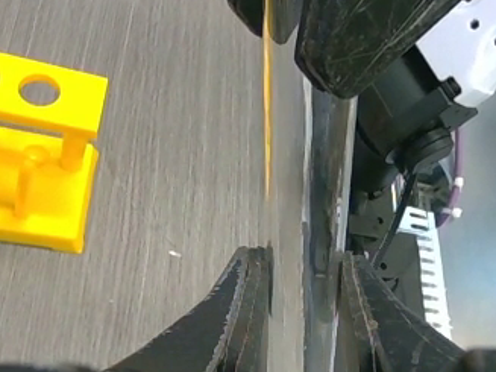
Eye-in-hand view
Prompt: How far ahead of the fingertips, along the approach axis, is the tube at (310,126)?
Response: Approximately 0.7 centimeters

